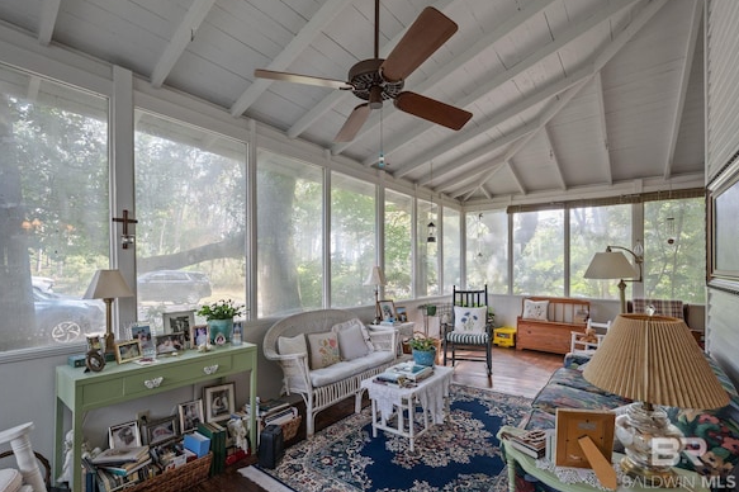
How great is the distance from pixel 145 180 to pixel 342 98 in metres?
1.91

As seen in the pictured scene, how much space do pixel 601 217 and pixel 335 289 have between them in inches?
188

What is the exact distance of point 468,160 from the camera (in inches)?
208

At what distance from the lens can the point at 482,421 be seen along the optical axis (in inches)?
127

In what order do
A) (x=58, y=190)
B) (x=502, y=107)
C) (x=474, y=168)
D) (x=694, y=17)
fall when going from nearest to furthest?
(x=58, y=190), (x=694, y=17), (x=502, y=107), (x=474, y=168)

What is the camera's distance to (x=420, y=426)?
3115 mm

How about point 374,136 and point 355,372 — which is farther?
point 374,136

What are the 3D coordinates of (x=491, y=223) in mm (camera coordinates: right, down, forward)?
(2496, -453, 7143)

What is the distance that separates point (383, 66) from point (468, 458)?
274 centimetres

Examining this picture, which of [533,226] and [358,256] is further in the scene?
[533,226]

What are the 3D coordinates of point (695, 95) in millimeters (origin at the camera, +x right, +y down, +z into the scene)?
(3676, -1692, 3934)

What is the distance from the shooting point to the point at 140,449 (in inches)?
89.9

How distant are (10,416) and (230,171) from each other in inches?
90.3

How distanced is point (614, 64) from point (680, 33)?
1.90 feet

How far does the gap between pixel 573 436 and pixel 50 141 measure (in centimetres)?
338

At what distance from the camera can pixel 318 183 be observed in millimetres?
4303

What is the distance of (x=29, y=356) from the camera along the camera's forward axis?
2187 millimetres

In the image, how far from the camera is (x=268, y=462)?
2.54 meters

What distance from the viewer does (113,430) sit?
241cm

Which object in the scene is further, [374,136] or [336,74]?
[374,136]

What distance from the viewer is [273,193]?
374 centimetres

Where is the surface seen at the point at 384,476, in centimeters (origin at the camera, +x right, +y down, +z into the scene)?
(11, 160, 241)

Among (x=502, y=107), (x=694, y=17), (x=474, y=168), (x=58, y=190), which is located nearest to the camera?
(x=58, y=190)
